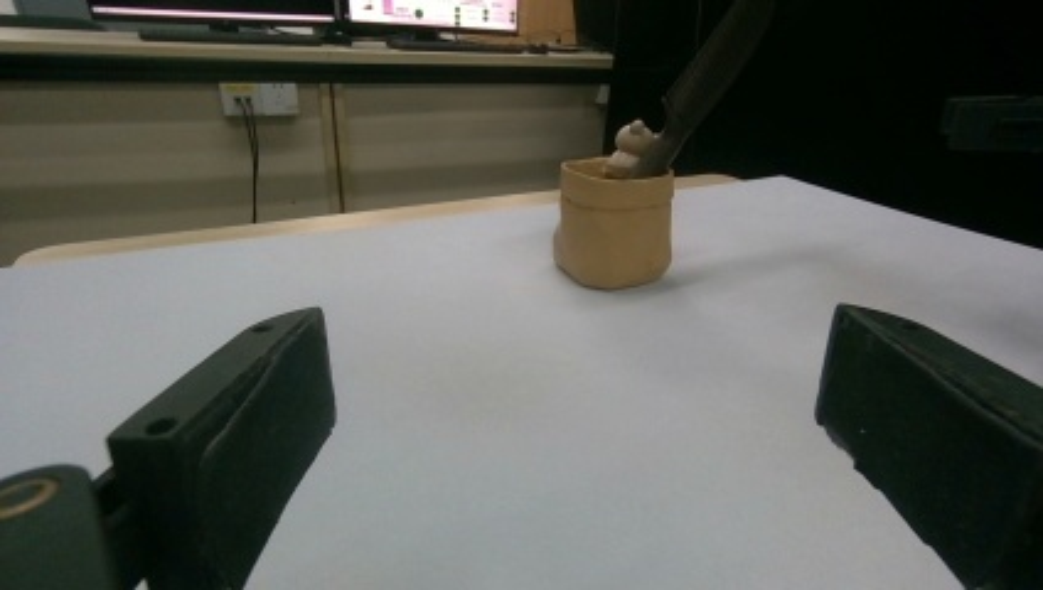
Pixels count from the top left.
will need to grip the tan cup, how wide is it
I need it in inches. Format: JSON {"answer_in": 2.9}
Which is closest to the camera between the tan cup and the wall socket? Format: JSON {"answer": "tan cup"}
